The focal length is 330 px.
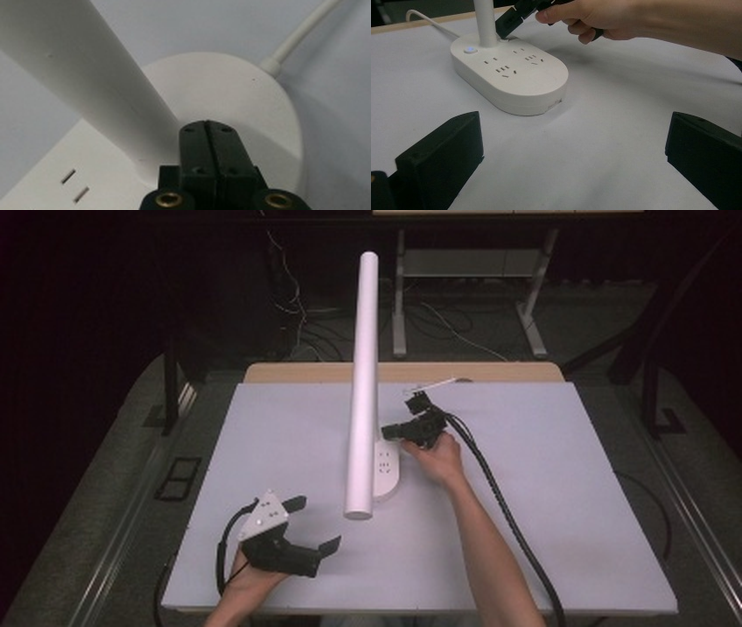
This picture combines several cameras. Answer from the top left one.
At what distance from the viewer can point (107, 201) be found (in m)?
0.124

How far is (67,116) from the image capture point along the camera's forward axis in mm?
204

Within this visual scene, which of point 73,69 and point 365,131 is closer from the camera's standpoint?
point 73,69

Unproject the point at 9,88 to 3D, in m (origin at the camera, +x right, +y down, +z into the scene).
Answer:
(-0.135, -0.013, 0.244)

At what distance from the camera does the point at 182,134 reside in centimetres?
9.3

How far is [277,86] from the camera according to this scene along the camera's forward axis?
127 millimetres

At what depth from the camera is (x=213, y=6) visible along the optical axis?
21.0 cm

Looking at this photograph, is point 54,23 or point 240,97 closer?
point 54,23

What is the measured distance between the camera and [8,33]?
0.206ft

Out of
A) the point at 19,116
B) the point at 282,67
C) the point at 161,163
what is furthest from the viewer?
the point at 19,116

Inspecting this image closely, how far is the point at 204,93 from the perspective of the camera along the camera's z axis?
137mm

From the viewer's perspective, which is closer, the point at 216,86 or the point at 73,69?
the point at 73,69

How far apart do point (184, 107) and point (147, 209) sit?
76 millimetres

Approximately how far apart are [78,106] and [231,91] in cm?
6.7

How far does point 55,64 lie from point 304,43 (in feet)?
0.445

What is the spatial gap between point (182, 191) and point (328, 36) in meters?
0.134

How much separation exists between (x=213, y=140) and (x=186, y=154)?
0.035ft

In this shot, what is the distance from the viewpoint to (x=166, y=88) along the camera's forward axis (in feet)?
0.479

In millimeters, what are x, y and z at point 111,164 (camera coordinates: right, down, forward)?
(-31, 25, 133)

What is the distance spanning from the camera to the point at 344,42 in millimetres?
162

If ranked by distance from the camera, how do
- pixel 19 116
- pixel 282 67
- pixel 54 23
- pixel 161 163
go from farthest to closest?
1. pixel 19 116
2. pixel 282 67
3. pixel 161 163
4. pixel 54 23

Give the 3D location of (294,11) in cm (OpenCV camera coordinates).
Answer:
(6.0, -5.2, 18.4)

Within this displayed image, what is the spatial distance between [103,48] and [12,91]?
0.199 metres
